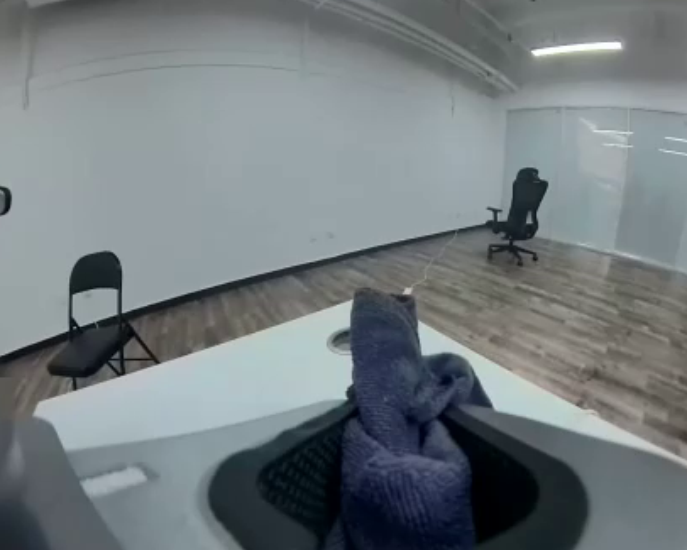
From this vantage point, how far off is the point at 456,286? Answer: 210.7 cm
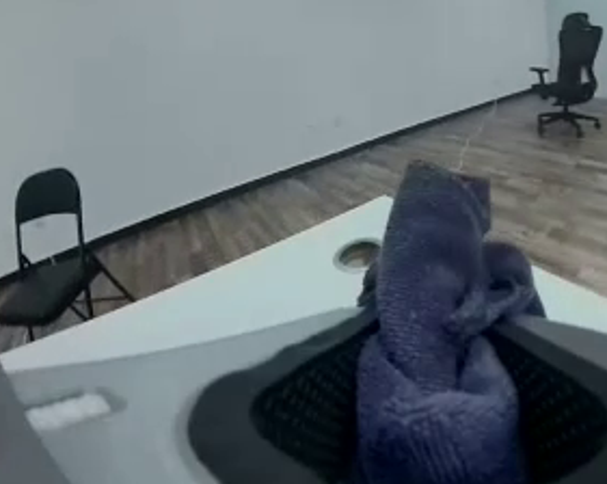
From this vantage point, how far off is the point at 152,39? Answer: 211.0 cm
